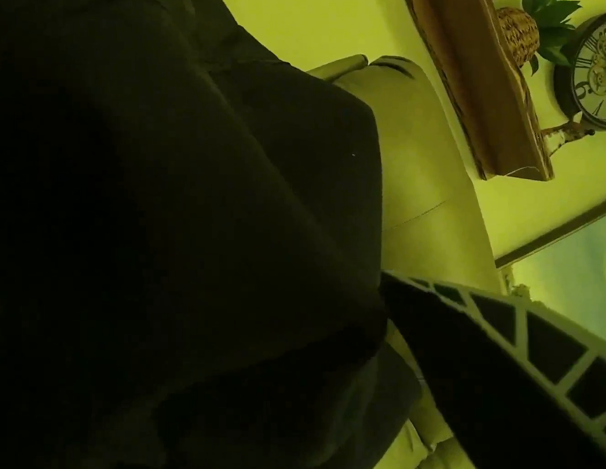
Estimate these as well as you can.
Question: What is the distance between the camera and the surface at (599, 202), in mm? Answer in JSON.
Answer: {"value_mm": 1441}

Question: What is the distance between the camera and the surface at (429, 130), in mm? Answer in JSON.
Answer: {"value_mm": 754}

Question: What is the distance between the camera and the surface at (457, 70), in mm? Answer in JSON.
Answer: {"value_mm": 1221}

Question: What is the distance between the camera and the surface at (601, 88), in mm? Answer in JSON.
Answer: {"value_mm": 1358}

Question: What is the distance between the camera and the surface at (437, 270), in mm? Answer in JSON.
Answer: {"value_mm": 770}

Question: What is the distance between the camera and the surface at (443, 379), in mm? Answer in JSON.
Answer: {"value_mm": 95}

